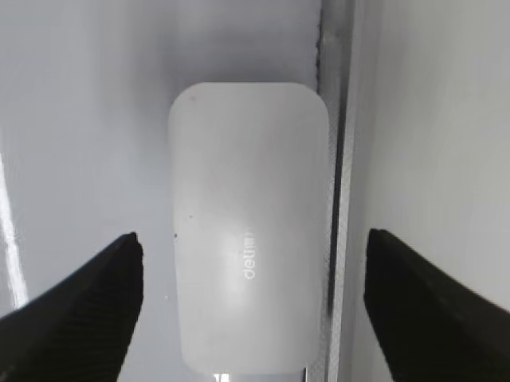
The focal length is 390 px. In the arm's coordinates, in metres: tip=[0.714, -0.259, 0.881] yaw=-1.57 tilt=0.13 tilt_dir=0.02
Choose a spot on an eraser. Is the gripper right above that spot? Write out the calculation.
Eraser: pixel (249, 223)
Going straight down, the gripper lands at: (251, 209)
Error right in the picture ≈ -0.001 m
Error up in the picture ≈ -0.006 m
Picture right, in the arm's axes = (cos(yaw), sin(yaw)) = (cos(-1.57), sin(-1.57)) = (0.001, -1.000)
Picture up, in the arm's axes = (-sin(yaw), cos(yaw)) = (1.000, 0.001)
Move = error right × picture right + error up × picture up = -0.001 × (0.001, -1.000) + (-0.006) × (1.000, 0.001) = (-0.006, 0.001) m
Goal = tip + move = (0.714, -0.259) + (-0.006, 0.001) = (0.708, -0.258) m
Distance to move = √((-0.006)² + 0.001²) = 0.006 m
Lined up (within 0.02 m)? 0.006 < 0.02, so yes
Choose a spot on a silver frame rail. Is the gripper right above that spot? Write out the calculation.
Silver frame rail: pixel (339, 158)
Going straight down, the gripper lands at: (251, 209)
Error right in the picture ≈ 0.043 m
Error up in the picture ≈ 0.013 m
Picture right, in the arm's axes = (cos(yaw), sin(yaw)) = (cos(-1.57), sin(-1.57)) = (0.001, -1.000)
Picture up, in the arm's axes = (-sin(yaw), cos(yaw)) = (1.000, 0.001)
Move = error right × picture right + error up × picture up = 0.043 × (0.001, -1.000) + 0.013 × (1.000, 0.001) = (0.013, -0.043) m
Goal = tip + move = (0.714, -0.259) + (0.013, -0.043) = (0.727, -0.302) m
Distance to move = √(0.013² + (-0.043)²) = 0.045 m
Lined up (within 0.02 m)? 0.045 ≥ 0.02, so no
